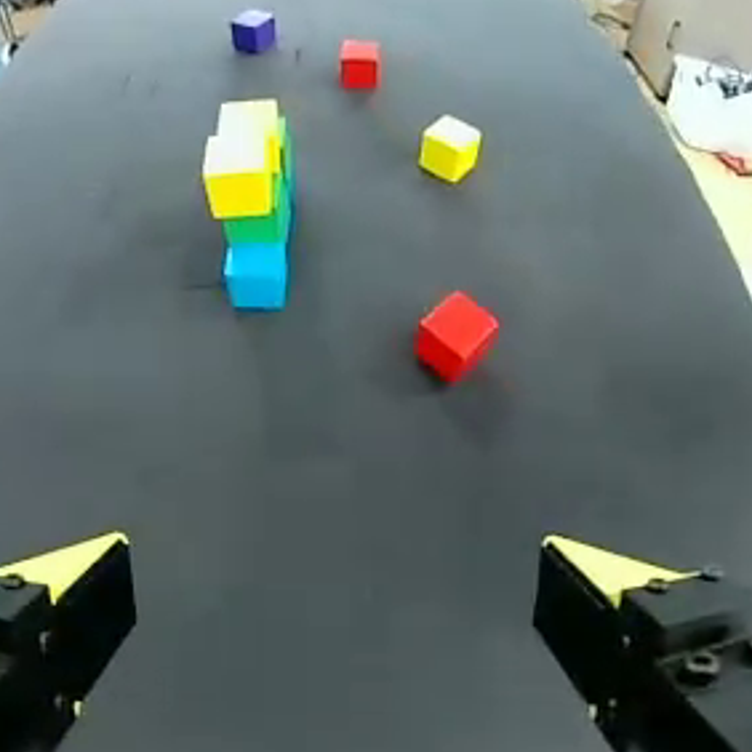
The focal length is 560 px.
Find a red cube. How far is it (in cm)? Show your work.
Location: (457, 329)
Edges: (426, 364), (482, 308)
Size in pixels = √((482 − 426)² + (364 − 308)²) = 79 px
Physical size ≈ 4.2 cm
Depth = focal length × physical size / size in pixels = 560 × 4.2 / 79 = 29.8 cm
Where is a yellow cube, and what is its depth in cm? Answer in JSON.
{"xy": [233, 169], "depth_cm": 25.9}
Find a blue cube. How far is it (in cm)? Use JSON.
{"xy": [257, 268], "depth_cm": 30.3}
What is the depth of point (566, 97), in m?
0.445
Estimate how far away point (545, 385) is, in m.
0.293
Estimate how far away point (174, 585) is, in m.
0.240
